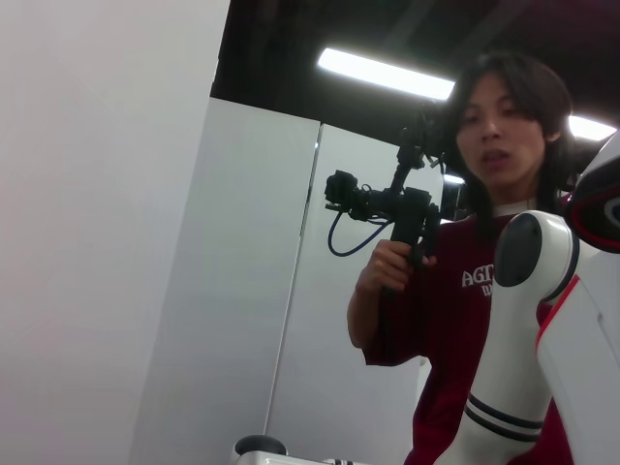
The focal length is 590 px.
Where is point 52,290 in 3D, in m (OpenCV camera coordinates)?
(-0.313, 0.068, 0.743)

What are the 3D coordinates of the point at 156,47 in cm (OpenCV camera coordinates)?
(-20.8, -26.4, 83.7)

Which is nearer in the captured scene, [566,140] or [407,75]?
[566,140]

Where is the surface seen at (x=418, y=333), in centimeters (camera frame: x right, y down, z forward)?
(20.6, 17.7, 106.1)

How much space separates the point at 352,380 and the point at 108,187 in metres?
0.839

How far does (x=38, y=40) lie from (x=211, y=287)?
0.714m

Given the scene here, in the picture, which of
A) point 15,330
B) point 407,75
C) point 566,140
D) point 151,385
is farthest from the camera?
point 407,75

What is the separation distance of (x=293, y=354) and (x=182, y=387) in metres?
0.261

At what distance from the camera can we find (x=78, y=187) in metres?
0.771

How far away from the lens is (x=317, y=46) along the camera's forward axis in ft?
11.652

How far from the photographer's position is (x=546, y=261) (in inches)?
20.90

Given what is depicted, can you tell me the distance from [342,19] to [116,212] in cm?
281.9

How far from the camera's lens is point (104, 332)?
75.6cm

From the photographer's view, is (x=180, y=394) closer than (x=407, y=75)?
Yes

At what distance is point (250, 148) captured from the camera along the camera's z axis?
1.495 metres

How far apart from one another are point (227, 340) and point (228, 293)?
110 millimetres

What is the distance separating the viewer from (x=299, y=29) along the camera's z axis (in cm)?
344.4

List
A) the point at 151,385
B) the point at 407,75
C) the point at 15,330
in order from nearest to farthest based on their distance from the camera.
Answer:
the point at 15,330 < the point at 151,385 < the point at 407,75

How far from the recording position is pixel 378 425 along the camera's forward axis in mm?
1413

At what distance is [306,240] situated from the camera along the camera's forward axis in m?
1.461

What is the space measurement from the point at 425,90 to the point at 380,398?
2.141m

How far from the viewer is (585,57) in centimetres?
317.0

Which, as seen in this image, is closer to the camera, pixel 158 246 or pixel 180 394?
pixel 158 246
